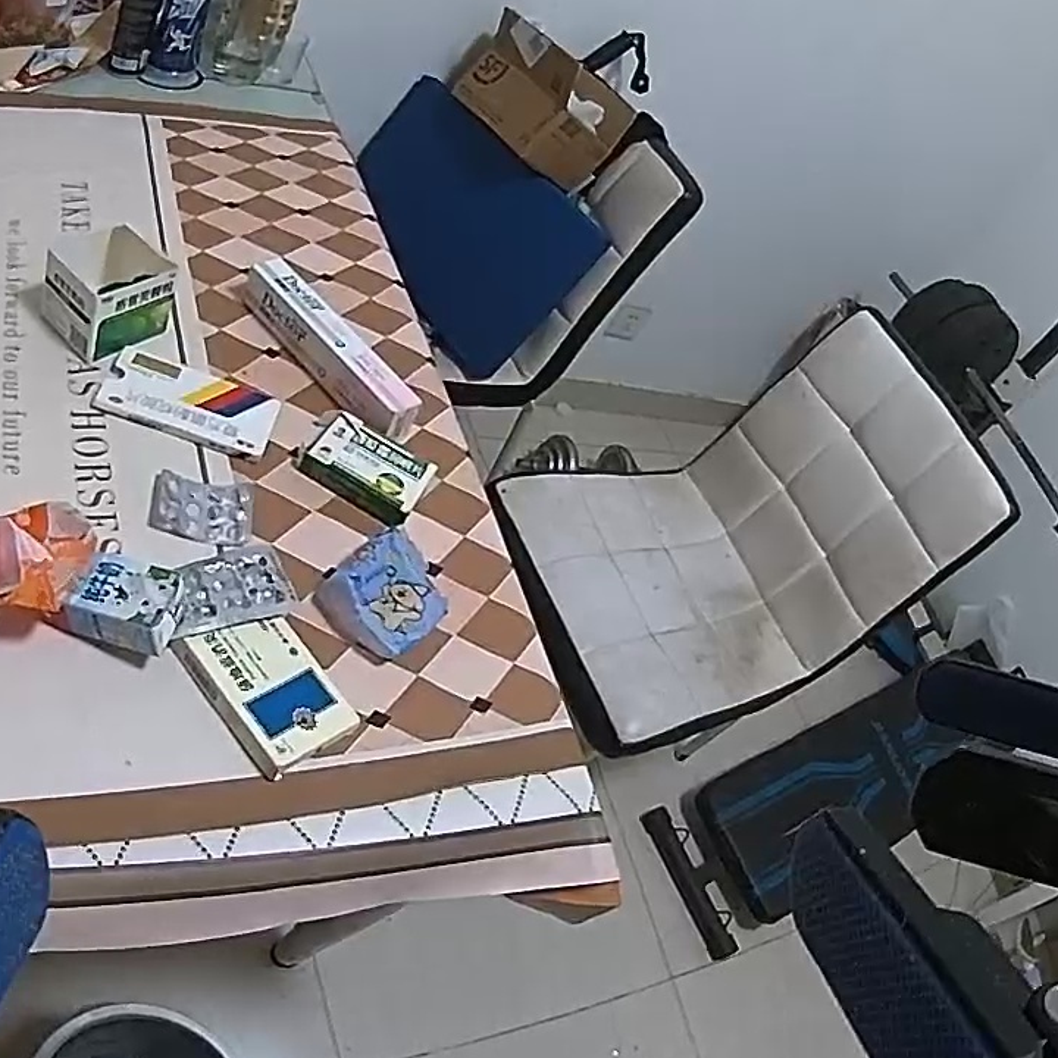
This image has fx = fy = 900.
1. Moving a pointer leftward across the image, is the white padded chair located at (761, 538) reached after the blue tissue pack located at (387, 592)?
no
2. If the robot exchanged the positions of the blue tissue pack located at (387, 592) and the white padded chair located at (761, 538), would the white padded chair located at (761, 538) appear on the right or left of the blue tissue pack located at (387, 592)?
left
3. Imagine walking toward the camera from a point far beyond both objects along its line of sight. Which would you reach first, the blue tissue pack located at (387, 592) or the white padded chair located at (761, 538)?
the white padded chair
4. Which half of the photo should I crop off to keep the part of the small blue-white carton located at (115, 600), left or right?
right
